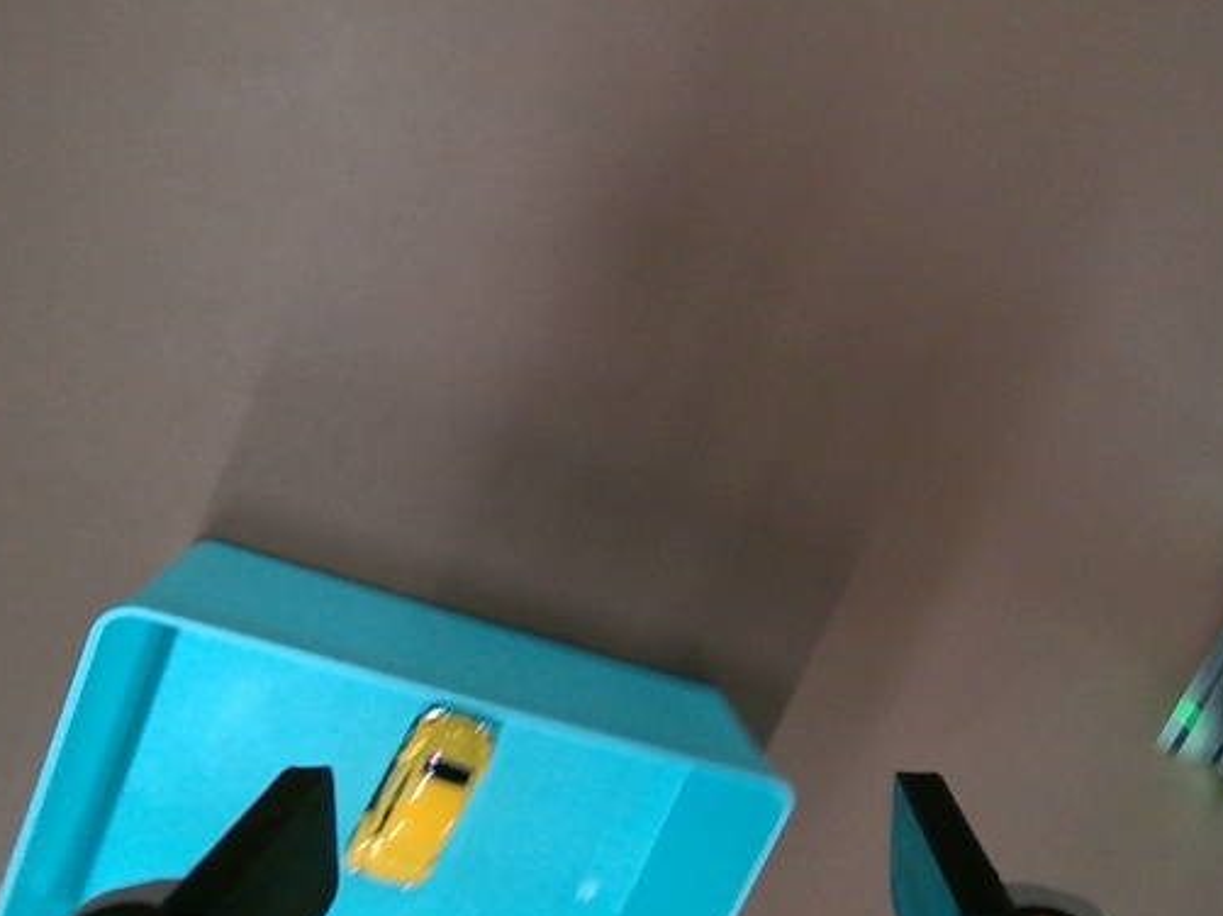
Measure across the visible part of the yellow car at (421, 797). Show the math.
True size ≈ 4.5 cm
Opposite edges: (386, 778), (459, 818)
Size in pixels = √((459 − 386)² + (818 − 778)²) = 83 px
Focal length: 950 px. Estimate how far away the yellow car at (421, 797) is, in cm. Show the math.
Depth = focal length × true size / size in pixels = 950 × 4.5 / 83 = 51.5 cm
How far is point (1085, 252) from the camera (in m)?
0.529
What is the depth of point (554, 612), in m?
0.520
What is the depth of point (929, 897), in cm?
12.6
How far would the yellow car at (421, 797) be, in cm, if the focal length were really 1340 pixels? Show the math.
Depth = focal length × true size / size in pixels = 1340 × 4.5 / 83 = 72.7 cm
